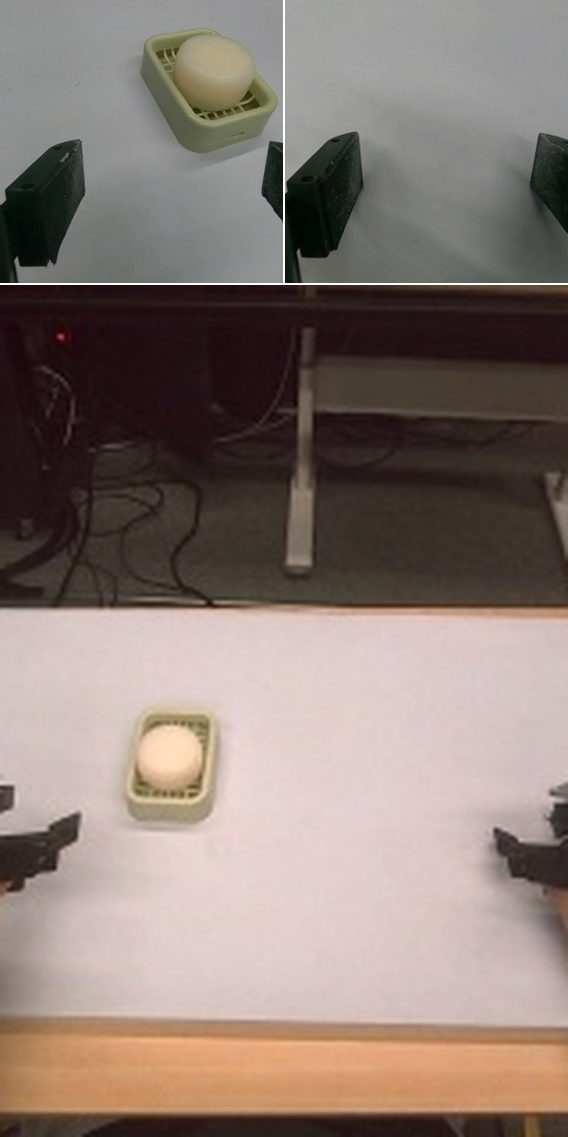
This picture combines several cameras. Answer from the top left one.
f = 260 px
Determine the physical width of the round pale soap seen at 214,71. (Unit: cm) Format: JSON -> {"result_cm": 6.2}
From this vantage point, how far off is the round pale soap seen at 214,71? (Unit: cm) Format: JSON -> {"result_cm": 19.6}
